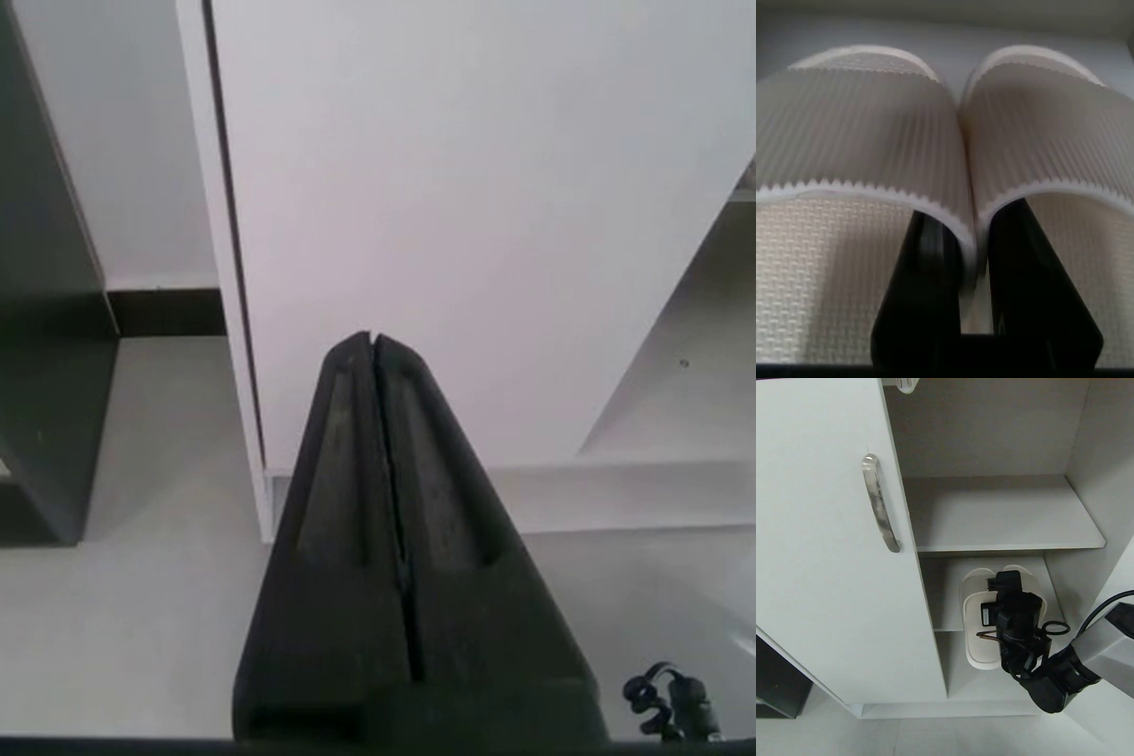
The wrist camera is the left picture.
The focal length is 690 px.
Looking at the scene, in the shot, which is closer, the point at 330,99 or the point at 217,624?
the point at 330,99

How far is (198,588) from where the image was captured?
663 mm

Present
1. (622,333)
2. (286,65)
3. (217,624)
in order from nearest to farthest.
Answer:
(286,65) < (622,333) < (217,624)

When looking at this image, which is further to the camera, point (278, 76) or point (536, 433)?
point (536, 433)

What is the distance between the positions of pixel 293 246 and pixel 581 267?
0.172 m

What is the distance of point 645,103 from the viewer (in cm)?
33.8

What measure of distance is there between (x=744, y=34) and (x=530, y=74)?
91 mm

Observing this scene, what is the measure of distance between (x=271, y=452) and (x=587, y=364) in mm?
251

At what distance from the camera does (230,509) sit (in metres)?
0.715

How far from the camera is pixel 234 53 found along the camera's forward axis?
0.297 metres

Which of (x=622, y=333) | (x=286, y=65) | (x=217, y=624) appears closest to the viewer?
(x=286, y=65)

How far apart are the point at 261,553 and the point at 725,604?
0.461m

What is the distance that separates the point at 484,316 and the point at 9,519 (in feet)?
1.718

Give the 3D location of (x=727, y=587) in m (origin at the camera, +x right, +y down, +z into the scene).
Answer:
(0.346, 0.209, 0.711)

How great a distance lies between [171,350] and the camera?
832 mm

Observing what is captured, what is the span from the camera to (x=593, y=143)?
0.352m

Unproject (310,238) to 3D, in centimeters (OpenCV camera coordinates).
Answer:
(-3.9, -7.8, 38.5)

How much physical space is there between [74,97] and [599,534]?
66.8 cm

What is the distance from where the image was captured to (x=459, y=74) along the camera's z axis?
31.6 cm

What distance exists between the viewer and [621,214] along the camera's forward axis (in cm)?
39.2

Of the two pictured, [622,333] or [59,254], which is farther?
[59,254]

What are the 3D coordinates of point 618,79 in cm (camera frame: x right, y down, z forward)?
(10.9, -13.7, 32.5)

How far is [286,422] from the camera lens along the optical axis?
20.74 inches
